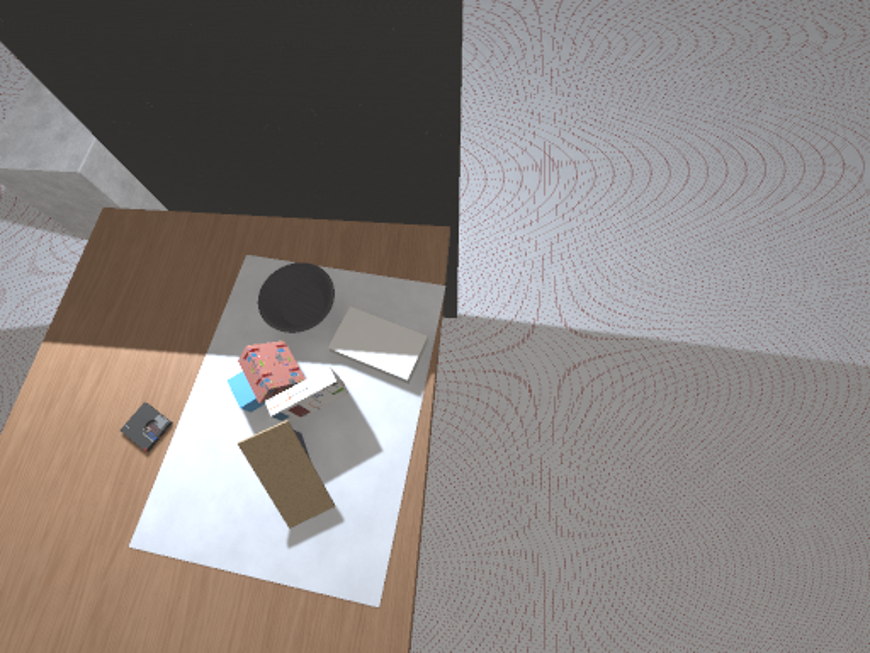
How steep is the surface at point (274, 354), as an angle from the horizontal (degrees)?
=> 46°
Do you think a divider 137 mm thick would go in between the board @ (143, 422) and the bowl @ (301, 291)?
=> yes
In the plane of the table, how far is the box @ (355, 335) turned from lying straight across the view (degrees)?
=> 23°
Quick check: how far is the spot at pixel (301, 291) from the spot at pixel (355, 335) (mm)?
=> 154 mm
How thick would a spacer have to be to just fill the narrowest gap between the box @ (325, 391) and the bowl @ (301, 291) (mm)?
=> 101 mm
